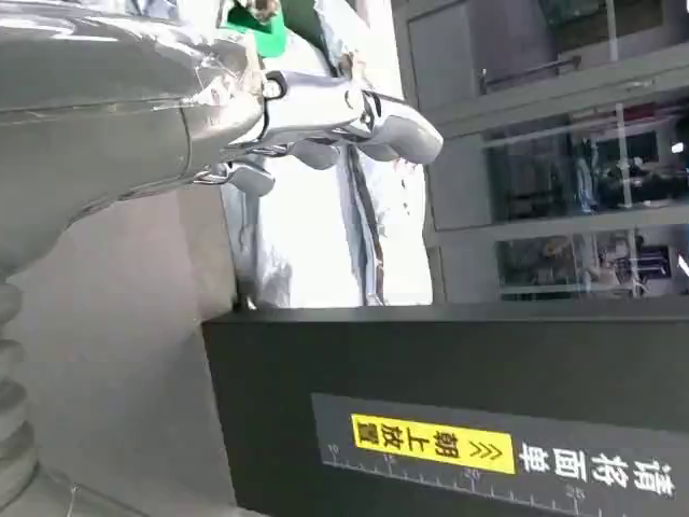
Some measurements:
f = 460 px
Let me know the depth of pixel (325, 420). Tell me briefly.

Looking through the camera, pixel (325, 420) is about 0.283 m away.

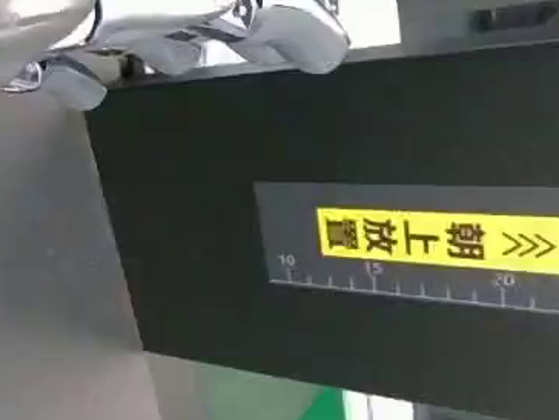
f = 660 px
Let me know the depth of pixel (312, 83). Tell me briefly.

Looking through the camera, pixel (312, 83) is about 0.252 m away.

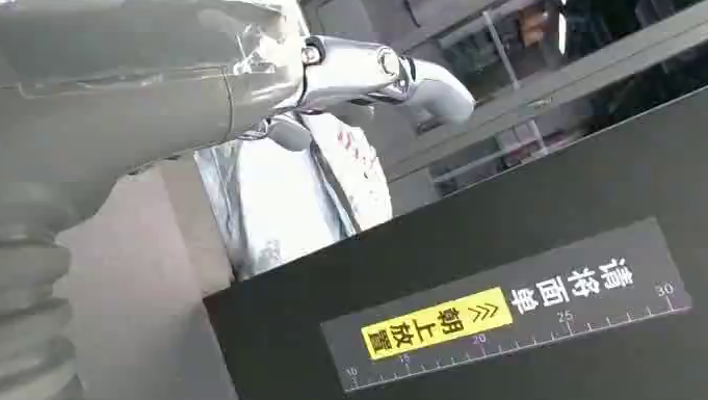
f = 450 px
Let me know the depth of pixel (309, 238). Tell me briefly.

Looking through the camera, pixel (309, 238) is about 0.426 m away.

